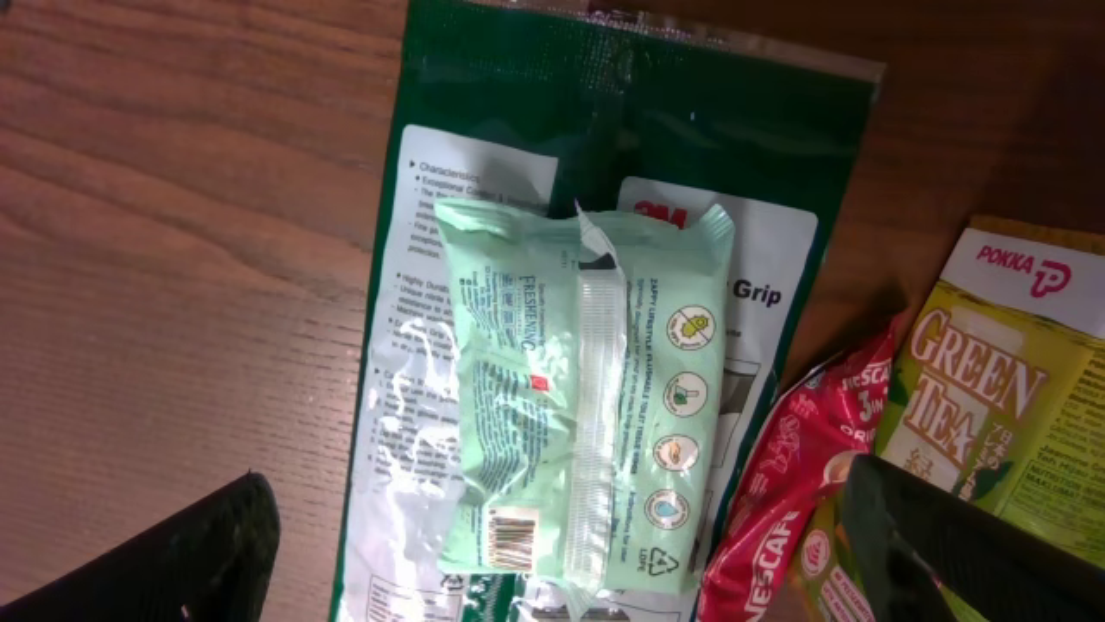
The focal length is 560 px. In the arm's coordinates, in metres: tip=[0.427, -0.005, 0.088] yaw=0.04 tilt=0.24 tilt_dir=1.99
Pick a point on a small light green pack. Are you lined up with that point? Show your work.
Small light green pack: at (589, 292)
Going straight down, the gripper lands at: (567, 393)
Offset right in the image ~ 0.006 m
Offset up in the image ~ 0.028 m
Image right, in the arm's axes = (cos(yaw), sin(yaw)) = (cos(0.04), sin(0.04)) = (0.999, 0.040)
Image up, in the arm's axes = (-sin(yaw), cos(yaw)) = (-0.040, 0.999)
Move = offset right * image right + offset up * image up = 0.006 * (0.999, 0.040) + 0.028 * (-0.040, 0.999) = (0.005, 0.028) m
Goal = tip + move = (0.427, -0.005) + (0.005, 0.028) = (0.432, 0.023) m
Distance to move = sqrt(0.005**2 + 0.028**2) = 0.028 m
Lined up (within 0.02 m)? 0.028 >= 0.02, so no
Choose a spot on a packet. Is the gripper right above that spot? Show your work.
Packet: at (819, 431)
Going straight down, the gripper lands at: (567, 393)
Offset right in the image ~ 0.077 m
Offset up in the image ~ -0.018 m
Image right, in the arm's axes = (cos(yaw), sin(yaw)) = (cos(0.04), sin(0.04)) = (0.999, 0.040)
Image up, in the arm's axes = (-sin(yaw), cos(yaw)) = (-0.040, 0.999)
Move = offset right * image right + offset up * image up = 0.077 * (0.999, 0.040) + (-0.018) * (-0.040, 0.999) = (0.078, -0.015) m
Goal = tip + move = (0.427, -0.005) + (0.078, -0.015) = (0.505, -0.020) m
Distance to move = sqrt(0.078**2 + (-0.015)**2) = 0.079 m
Lined up (within 0.02 m)? 0.079 >= 0.02, so no
